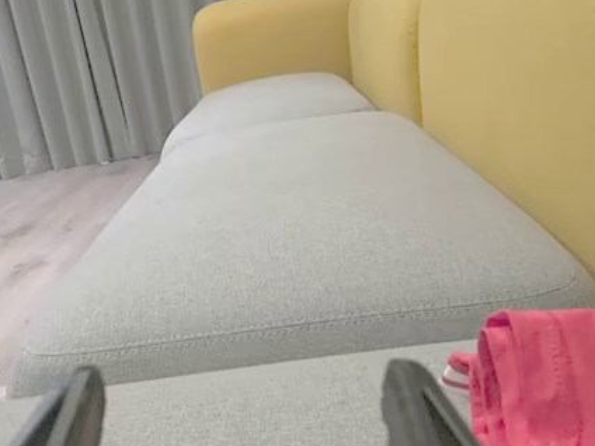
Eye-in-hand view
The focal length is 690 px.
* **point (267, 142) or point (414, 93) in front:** point (267, 142)
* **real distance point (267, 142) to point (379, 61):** 0.79 m
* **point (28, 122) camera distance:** 3.67 m
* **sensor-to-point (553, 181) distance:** 0.78 m
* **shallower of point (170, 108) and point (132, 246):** point (132, 246)
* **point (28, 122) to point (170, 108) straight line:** 0.76 m
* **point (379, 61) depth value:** 1.99 m
